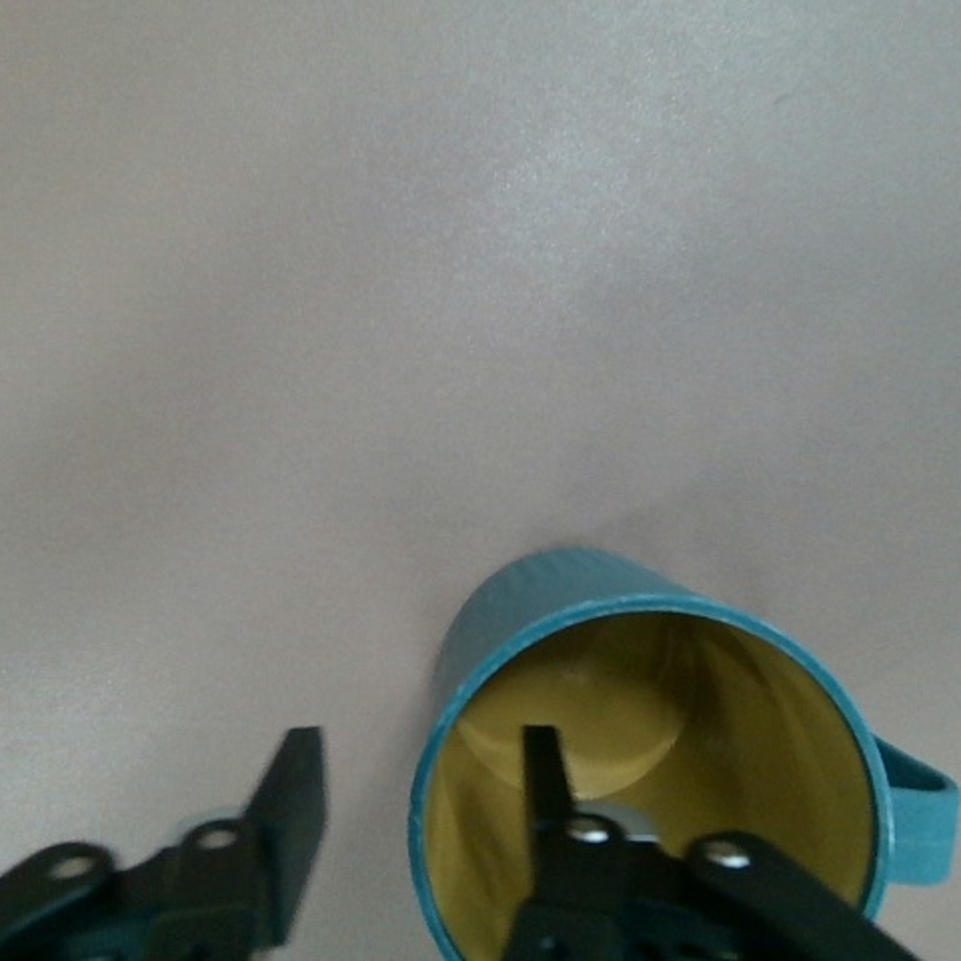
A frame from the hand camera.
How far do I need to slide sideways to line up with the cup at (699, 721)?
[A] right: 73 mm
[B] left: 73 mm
A
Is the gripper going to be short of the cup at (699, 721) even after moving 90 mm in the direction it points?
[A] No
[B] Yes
A
